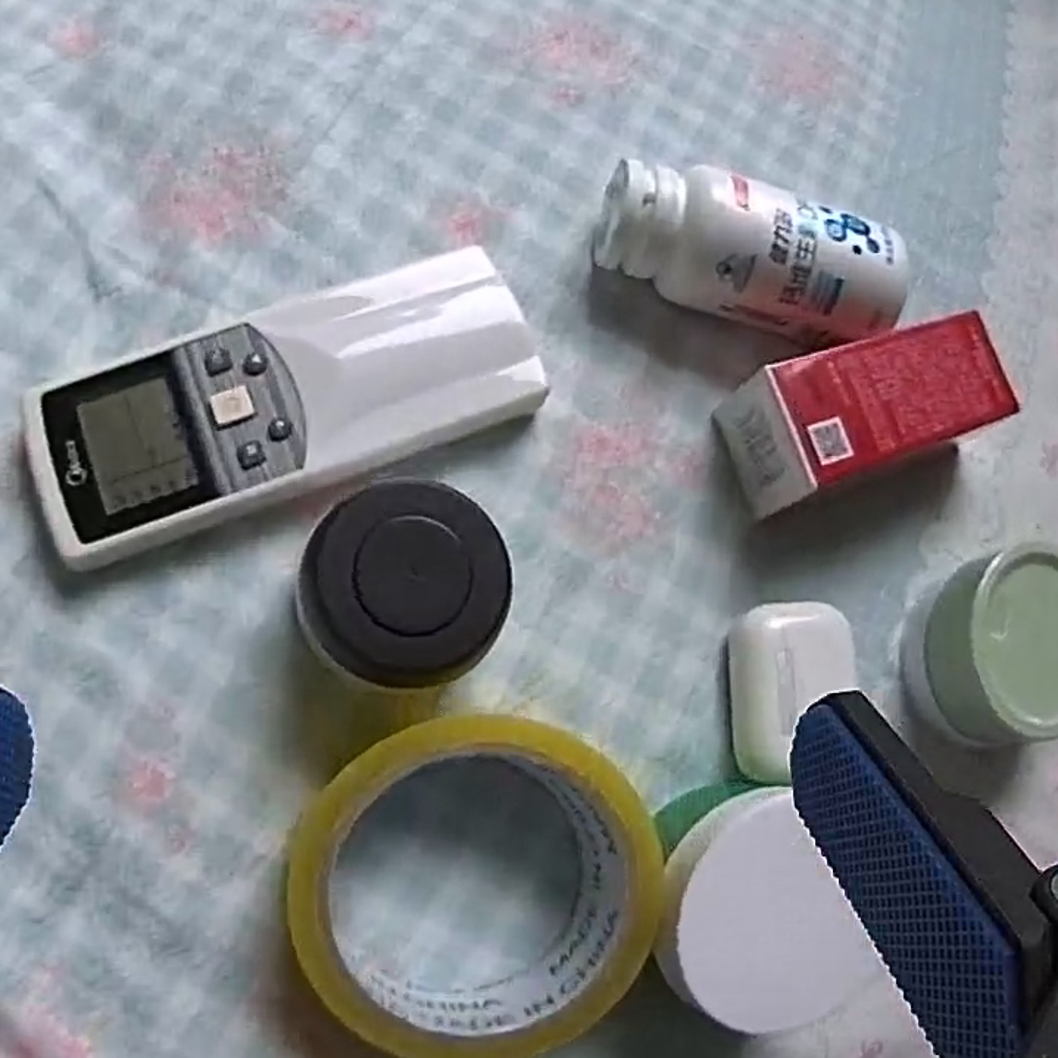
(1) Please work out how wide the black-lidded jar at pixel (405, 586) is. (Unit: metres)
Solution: 0.055 metres or so.
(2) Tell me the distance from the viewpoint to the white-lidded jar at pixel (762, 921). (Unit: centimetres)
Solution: It's about 19.8 centimetres away.
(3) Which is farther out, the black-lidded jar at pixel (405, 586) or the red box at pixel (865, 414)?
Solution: The red box, by depth.
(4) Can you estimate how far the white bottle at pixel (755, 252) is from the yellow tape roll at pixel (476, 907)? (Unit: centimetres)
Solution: Around 22.0 centimetres.
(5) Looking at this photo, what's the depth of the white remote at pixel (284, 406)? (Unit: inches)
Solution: Depth: 10.3 inches.
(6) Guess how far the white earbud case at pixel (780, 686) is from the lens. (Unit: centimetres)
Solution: Roughly 25.5 centimetres from the viewpoint.
